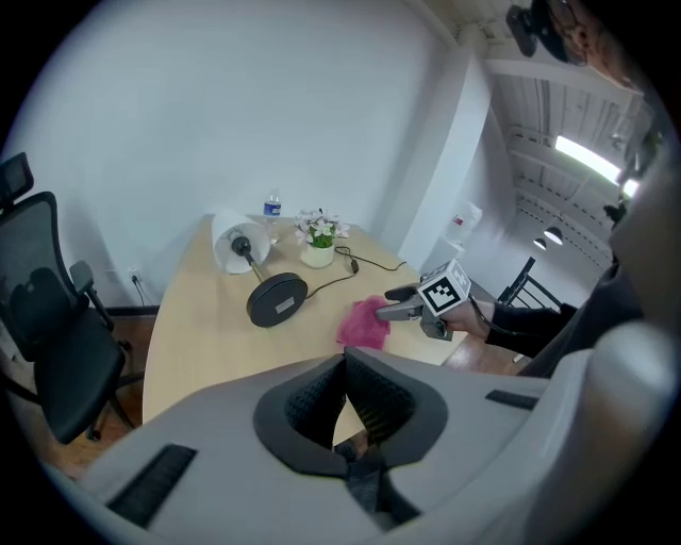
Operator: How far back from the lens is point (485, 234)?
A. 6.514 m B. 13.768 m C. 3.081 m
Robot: C. 3.081 m
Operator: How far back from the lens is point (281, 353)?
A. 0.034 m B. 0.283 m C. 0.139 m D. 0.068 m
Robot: B. 0.283 m
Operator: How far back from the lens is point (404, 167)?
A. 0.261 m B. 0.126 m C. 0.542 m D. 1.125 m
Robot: D. 1.125 m
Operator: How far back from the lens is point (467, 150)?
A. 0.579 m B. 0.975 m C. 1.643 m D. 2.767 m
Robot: B. 0.975 m
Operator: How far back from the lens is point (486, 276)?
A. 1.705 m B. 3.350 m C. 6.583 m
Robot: B. 3.350 m
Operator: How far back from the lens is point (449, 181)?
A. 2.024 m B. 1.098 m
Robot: B. 1.098 m
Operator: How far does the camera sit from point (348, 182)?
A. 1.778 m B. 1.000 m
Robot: B. 1.000 m
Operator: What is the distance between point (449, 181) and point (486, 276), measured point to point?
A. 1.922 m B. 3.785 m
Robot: B. 3.785 m
